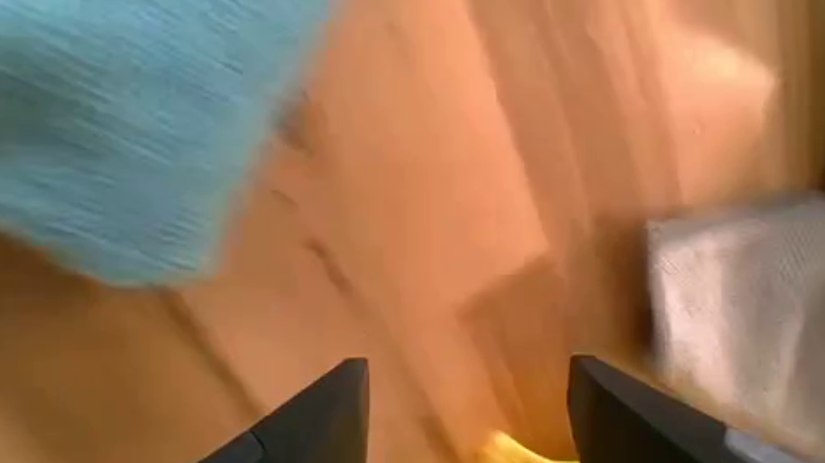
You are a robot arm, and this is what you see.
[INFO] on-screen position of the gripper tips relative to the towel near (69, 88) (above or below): below
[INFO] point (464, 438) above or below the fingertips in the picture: below
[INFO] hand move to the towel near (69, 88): left by 7 cm, up by 5 cm, forward by 1 cm
